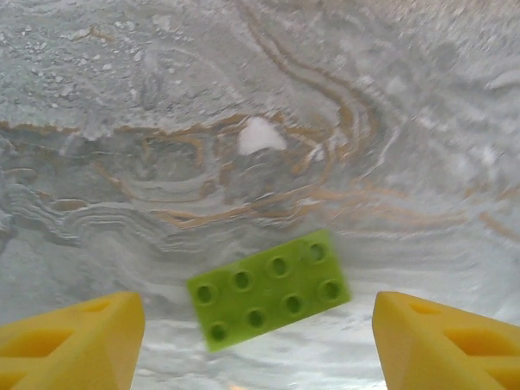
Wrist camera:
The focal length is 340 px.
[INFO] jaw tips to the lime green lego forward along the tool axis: 3.5 cm
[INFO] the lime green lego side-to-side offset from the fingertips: left by 0.5 cm
